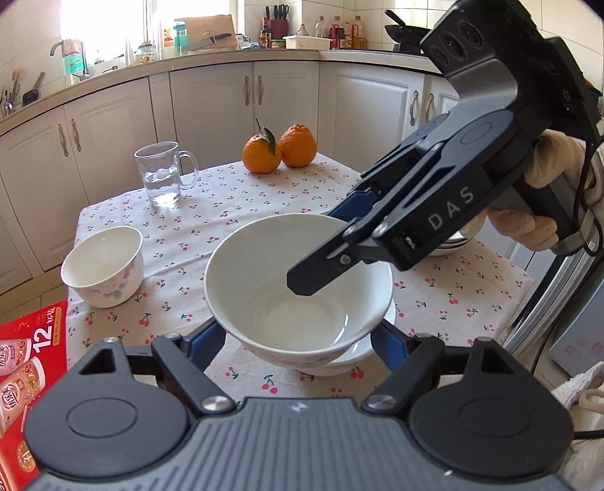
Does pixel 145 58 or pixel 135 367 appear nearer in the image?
pixel 135 367

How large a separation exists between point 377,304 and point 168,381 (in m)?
0.111

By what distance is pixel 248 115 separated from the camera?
117.5cm

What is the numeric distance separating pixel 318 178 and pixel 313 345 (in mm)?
421

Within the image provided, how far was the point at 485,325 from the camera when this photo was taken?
0.252 metres

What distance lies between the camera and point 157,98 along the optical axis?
900 mm

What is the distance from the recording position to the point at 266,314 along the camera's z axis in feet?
0.600

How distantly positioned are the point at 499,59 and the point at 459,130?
0.148ft

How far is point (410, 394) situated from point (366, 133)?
127.1 cm

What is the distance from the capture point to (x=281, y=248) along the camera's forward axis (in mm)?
196

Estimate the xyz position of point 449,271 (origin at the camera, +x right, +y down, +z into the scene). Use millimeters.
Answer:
(193, 23, 325)

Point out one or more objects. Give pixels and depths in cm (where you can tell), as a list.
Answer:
- glass mug (162, 172)
- smaller flower-patterned bowl (104, 266): 29.1 cm
- large white bowl (277, 318): 18.3 cm

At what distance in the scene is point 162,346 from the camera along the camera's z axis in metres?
0.088

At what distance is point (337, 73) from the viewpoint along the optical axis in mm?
1135

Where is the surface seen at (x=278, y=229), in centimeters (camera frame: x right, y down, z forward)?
(-1.5, -1.7, 19.4)

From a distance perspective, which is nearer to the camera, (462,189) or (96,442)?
(96,442)

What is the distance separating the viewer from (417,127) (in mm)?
926
